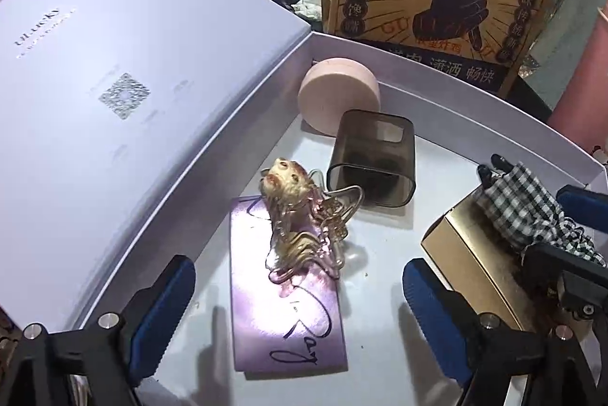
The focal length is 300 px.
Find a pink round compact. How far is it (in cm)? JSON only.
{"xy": [339, 85], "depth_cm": 15.7}
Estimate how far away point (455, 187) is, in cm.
16.9
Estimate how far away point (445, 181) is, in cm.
17.2
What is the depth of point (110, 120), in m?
0.108
